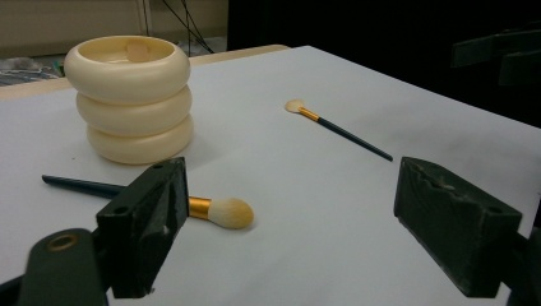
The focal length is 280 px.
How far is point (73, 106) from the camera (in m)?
0.340
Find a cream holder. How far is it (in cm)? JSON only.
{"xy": [126, 70], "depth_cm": 21.5}
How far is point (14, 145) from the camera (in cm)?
26.6
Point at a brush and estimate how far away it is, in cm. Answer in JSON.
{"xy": [227, 212], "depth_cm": 21.4}
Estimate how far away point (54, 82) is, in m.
0.425
